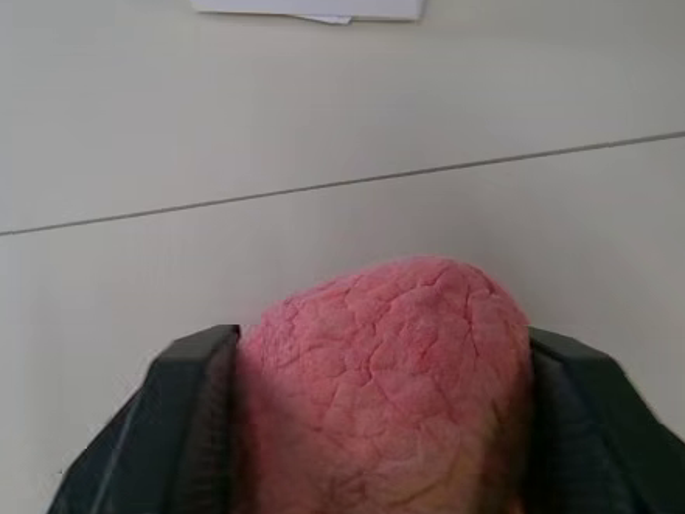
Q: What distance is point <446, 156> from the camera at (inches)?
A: Somewhere near 6.8 inches.
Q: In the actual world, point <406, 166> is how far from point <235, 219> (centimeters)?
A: Approximately 4.9 centimeters.
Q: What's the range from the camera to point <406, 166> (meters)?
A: About 0.173 meters.
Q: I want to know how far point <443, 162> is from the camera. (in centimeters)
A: 17.2 centimeters from the camera.
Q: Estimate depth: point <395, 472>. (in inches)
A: I'd say 2.8 inches.
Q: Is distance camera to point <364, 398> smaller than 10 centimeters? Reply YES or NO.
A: YES
